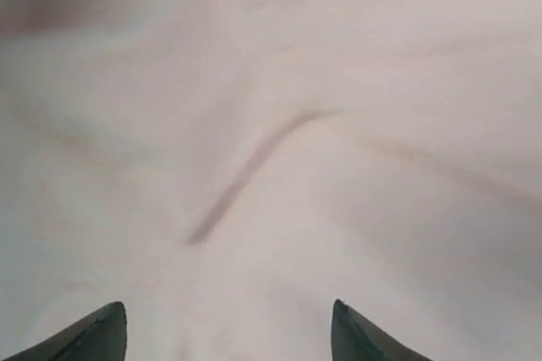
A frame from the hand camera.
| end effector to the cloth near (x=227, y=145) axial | 12.6 cm |
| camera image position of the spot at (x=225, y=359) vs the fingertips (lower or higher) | lower |
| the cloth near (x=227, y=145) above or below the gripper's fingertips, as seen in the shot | above |
